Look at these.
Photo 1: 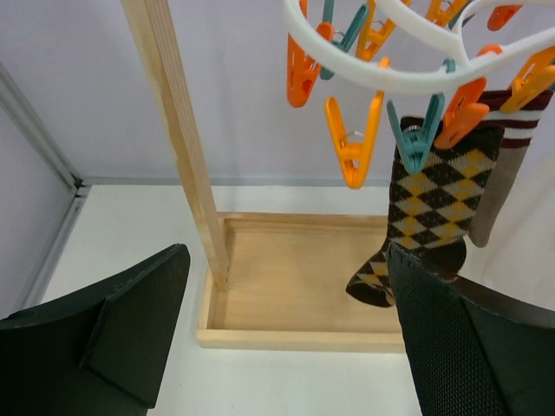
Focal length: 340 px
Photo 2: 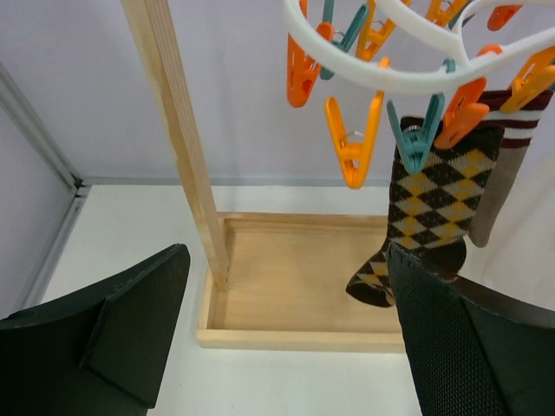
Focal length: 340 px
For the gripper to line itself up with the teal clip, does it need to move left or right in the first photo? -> right
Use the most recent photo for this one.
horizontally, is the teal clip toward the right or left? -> right
